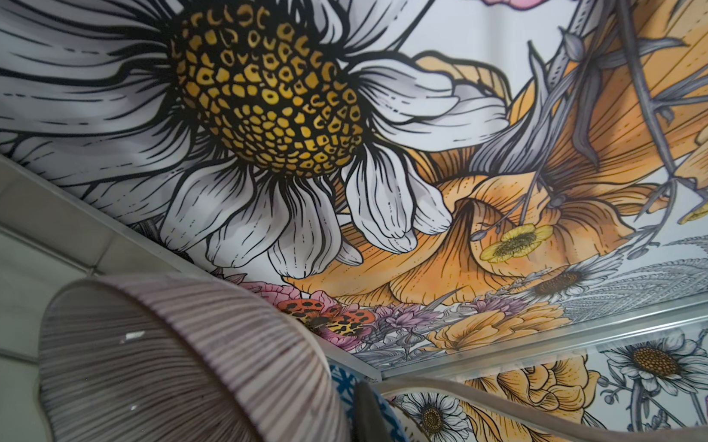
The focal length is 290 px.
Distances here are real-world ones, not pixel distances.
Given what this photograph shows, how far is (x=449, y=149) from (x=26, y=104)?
22.8cm

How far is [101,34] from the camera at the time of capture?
0.391 ft

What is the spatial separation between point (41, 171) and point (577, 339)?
0.690m

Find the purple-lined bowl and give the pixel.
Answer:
(182, 385)

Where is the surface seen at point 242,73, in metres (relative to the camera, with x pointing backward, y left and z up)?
(-0.139, 0.054, 0.066)

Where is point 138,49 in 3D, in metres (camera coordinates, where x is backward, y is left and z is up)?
(-0.125, 0.095, 0.071)

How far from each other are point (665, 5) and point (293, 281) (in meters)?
0.294

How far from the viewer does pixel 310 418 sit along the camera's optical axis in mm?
62

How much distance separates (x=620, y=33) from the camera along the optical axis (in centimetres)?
15.9

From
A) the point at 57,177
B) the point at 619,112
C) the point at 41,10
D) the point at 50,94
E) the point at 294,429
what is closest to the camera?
the point at 294,429

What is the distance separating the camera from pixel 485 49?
0.497ft

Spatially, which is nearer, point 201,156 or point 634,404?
point 201,156

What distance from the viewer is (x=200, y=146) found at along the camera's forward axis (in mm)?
164

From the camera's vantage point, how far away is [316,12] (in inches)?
5.01

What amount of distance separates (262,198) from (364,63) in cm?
10.5

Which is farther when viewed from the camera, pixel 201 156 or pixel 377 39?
pixel 201 156

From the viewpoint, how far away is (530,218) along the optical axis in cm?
26.5

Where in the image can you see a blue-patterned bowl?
(341,385)

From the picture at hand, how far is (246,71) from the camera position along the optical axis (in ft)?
0.457
